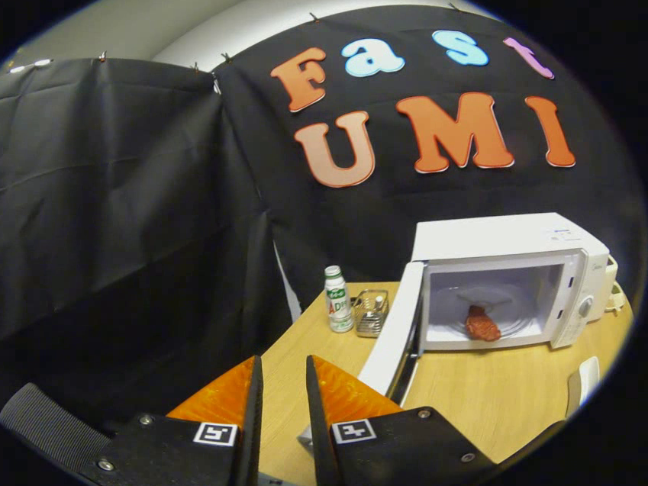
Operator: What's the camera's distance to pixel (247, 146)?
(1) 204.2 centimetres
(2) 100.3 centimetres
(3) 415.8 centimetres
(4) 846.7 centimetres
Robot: 2
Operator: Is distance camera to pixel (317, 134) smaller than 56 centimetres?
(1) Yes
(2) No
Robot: 2
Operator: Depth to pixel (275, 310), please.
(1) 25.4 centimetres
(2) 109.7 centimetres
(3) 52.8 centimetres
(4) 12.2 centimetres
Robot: 2
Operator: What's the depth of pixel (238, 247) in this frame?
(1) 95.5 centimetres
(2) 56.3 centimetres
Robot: 1
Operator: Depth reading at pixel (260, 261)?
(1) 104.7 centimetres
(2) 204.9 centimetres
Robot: 1
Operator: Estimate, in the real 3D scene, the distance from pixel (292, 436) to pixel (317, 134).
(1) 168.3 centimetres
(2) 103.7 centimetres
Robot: 2
